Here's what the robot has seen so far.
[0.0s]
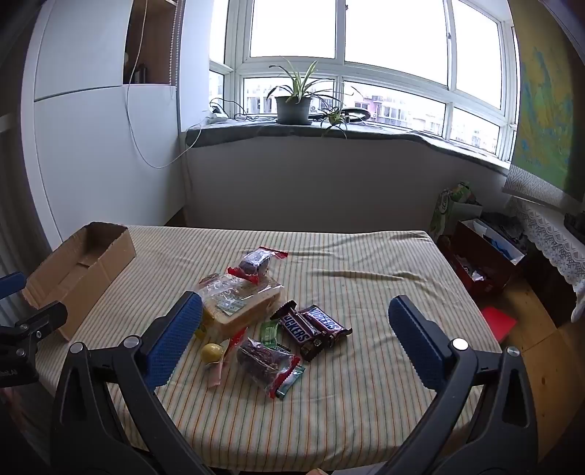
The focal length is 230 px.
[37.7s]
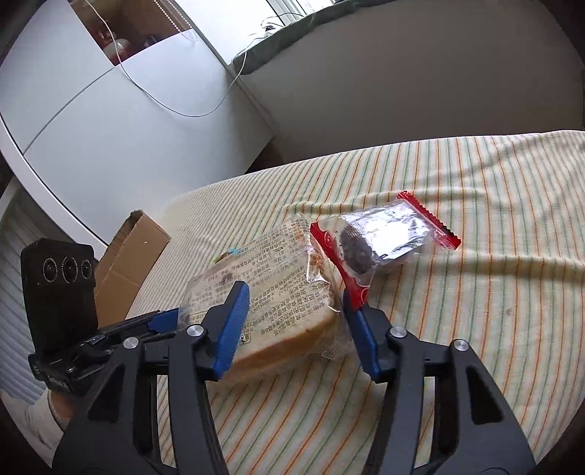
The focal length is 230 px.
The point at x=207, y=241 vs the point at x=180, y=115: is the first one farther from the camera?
no
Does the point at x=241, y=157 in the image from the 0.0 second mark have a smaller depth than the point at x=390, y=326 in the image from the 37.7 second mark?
no
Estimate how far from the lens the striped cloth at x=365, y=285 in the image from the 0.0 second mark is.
about 35.3 centimetres
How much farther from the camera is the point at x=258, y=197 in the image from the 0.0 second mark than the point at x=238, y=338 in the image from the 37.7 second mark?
79.3 centimetres
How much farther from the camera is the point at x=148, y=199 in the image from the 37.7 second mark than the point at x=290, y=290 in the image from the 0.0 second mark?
11.2 centimetres
